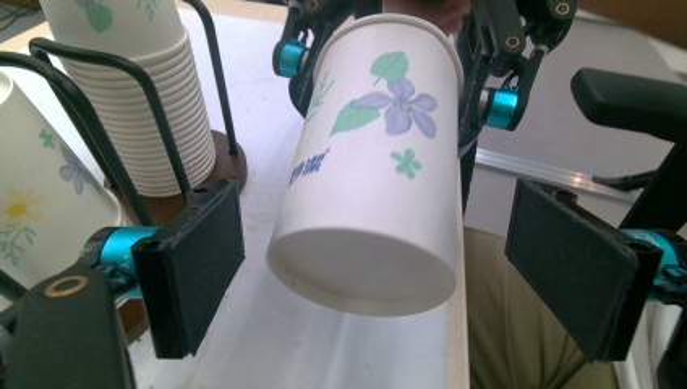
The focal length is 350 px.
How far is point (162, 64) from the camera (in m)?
0.203
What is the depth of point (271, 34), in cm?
48.9
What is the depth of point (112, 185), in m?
0.249
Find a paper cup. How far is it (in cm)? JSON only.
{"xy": [362, 253], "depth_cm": 9.3}
